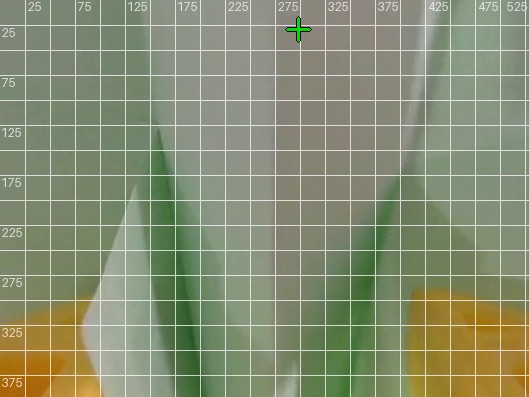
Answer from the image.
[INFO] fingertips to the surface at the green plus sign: right: 0cm, then up: 4cm, then forward: 1cm
